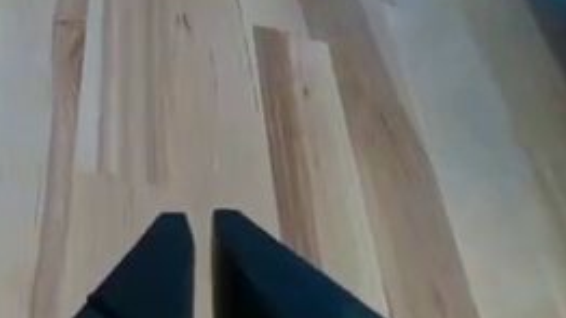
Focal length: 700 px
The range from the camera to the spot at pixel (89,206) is 26.2 cm.
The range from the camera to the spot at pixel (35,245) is 24.3 cm.
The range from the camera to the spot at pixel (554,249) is 36.6 cm.
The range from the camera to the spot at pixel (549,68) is 47.1 cm.
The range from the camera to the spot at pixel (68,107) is 28.6 cm.
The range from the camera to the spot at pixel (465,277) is 32.9 cm.
